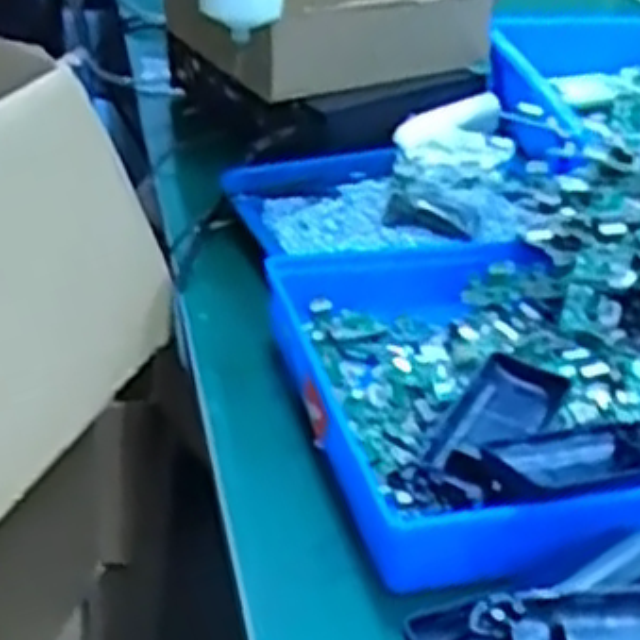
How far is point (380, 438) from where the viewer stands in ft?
1.939

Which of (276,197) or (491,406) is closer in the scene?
(491,406)

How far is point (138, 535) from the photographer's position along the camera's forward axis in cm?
131.4

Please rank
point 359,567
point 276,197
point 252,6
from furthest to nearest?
point 276,197 > point 252,6 > point 359,567

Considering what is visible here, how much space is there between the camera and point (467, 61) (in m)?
1.001

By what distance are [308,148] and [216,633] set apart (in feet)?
2.054

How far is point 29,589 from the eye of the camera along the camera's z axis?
83.2 cm

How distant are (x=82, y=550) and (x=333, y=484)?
0.346 metres

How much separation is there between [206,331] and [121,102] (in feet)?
2.802

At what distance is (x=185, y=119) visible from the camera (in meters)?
1.052

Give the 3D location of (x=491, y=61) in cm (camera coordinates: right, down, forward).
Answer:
(14.3, -21.6, 99.9)

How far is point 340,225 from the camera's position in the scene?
2.807ft

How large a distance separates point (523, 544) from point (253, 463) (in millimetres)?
159

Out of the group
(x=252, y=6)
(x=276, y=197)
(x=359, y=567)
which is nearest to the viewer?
(x=359, y=567)

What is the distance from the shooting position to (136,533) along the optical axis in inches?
51.62

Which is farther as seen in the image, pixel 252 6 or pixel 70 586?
pixel 70 586

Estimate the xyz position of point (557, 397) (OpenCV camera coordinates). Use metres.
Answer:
(0.116, 0.038, 0.591)

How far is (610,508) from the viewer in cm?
53.0

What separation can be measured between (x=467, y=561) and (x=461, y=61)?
0.575 metres

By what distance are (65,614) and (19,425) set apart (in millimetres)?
281

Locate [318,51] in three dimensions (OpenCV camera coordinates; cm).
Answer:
(-0.2, -20.0, 89.1)

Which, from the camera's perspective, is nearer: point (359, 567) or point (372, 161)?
point (359, 567)

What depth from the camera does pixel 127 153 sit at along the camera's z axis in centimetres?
164.4
